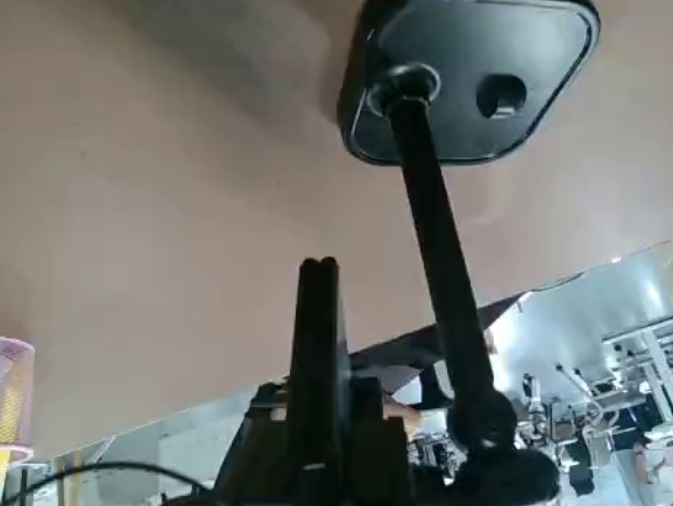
Can you measure the spot at 614,325 to the joint at 482,417?
Answer: That's roughly 4.49 m.
Which is farther out, the spot at 596,470 or the joint at 482,417?
Answer: Farther: the spot at 596,470
Under 3 m from the camera, the spot at 660,328? Yes or no?
Answer: No
